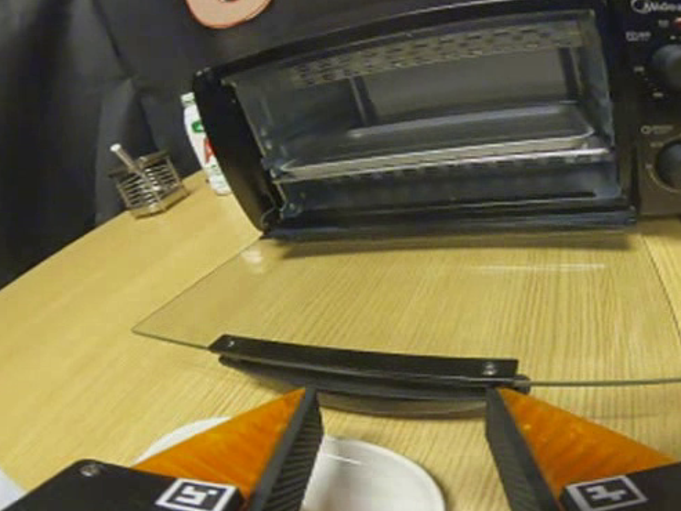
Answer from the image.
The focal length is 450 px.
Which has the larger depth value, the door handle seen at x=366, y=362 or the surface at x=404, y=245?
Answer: The surface at x=404, y=245.
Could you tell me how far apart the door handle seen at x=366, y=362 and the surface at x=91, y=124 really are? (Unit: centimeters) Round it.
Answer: 127cm.
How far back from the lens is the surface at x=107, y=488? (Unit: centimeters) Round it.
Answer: 7cm.
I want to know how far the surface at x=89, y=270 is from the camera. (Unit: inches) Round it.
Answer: 22in.
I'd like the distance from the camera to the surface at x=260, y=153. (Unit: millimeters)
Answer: 342mm.
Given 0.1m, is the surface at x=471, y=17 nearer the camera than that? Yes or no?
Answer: No.
